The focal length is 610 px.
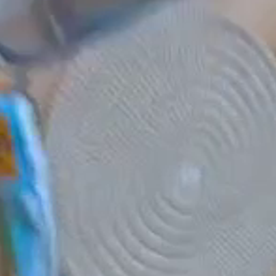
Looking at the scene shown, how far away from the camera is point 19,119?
0.30m

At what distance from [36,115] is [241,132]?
160mm

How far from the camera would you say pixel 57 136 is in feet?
1.10

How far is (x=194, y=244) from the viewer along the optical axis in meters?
0.41

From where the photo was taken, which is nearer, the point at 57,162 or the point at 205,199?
the point at 57,162

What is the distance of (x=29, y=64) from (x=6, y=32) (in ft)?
0.07

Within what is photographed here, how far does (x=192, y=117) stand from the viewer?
15.70 inches

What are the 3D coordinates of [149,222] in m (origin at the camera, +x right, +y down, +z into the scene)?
(0.006, 0.053, 0.380)

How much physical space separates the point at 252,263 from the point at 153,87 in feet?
0.51

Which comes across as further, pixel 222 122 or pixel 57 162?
pixel 222 122

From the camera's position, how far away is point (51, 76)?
331mm

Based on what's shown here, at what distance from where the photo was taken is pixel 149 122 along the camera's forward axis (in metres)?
0.38

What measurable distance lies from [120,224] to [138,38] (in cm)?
11.0

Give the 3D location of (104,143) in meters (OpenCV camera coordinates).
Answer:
(-0.021, 0.004, 0.355)

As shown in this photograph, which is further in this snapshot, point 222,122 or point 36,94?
point 222,122

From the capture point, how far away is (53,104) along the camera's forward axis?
0.33m

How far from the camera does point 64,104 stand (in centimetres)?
33.7
